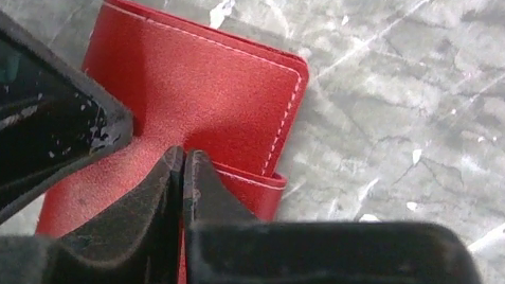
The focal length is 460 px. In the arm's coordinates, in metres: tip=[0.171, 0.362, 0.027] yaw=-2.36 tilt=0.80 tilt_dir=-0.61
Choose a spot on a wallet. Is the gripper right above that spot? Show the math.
Wallet: pixel (210, 88)
Spot straight below the gripper: (199, 150)
Gap right in the picture ≈ 0.007 m
Gap up in the picture ≈ 0.023 m
Picture right, in the arm's axes = (cos(yaw), sin(yaw)) = (cos(-2.36), sin(-2.36)) = (-0.710, -0.704)
Picture up, in the arm's axes = (-sin(yaw), cos(yaw)) = (0.704, -0.710)
Move = gap right × picture right + gap up × picture up = 0.007 × (-0.710, -0.704) + 0.023 × (0.704, -0.710) = (0.011, -0.021) m
Target = tip + move = (0.171, 0.362) + (0.011, -0.021) = (0.182, 0.341) m
Length of the move = √(0.011² + (-0.021)²) = 0.024 m
Lined up (within 0.02 m)? 0.024 ≥ 0.02, so no
